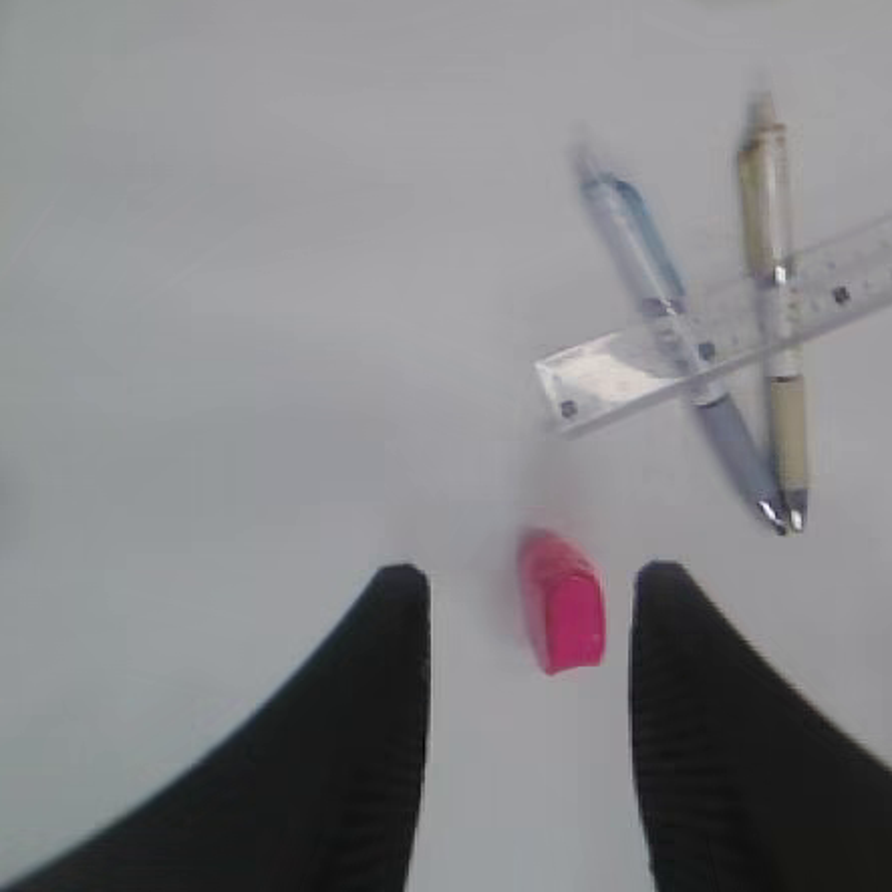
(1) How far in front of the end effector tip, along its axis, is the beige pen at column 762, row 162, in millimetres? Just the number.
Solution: 227
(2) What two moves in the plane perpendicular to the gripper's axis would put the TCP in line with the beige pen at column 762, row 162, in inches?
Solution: right 3.0, then up 0.9
